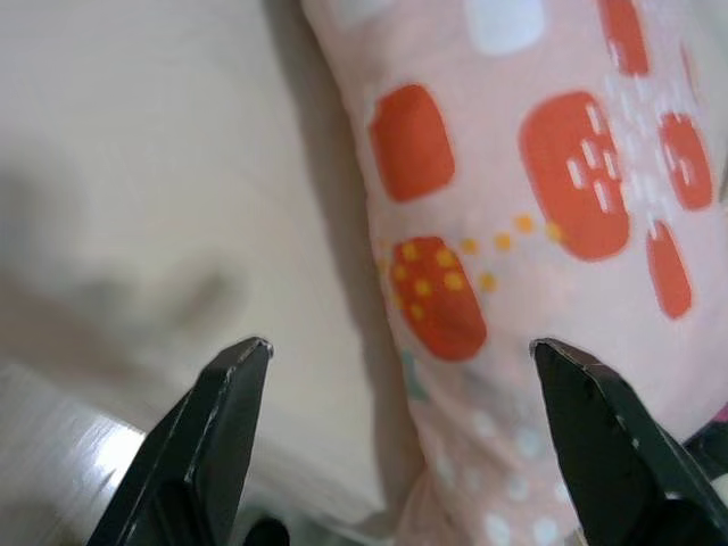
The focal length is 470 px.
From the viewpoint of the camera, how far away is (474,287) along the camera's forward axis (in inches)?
9.01

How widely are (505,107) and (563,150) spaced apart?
3.6cm

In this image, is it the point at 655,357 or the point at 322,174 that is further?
the point at 322,174

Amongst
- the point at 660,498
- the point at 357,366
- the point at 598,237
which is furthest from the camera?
the point at 357,366

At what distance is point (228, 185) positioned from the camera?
0.285m

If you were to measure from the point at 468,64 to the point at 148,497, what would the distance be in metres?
0.226

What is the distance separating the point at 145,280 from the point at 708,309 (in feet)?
1.064

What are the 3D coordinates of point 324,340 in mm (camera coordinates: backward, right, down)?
(-303, -27, 45)

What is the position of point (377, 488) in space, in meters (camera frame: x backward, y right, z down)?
(-0.320, 0.008, 0.151)

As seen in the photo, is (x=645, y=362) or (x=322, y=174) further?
(x=322, y=174)

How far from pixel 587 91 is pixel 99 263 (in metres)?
0.271

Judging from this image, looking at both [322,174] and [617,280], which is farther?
[322,174]

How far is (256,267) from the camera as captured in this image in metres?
0.287

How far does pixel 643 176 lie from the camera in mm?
244

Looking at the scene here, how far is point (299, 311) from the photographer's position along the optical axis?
0.298 metres

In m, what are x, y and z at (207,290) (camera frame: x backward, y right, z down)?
(-0.271, -0.093, 0.011)

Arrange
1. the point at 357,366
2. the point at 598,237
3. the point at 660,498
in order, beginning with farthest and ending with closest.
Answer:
the point at 357,366
the point at 598,237
the point at 660,498

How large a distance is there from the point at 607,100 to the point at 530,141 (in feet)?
0.180

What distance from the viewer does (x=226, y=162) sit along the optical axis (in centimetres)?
28.6

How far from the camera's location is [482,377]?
0.761 feet

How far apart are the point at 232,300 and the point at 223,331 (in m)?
0.019

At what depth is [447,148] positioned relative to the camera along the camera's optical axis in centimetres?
23.0

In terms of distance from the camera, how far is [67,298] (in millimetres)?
251
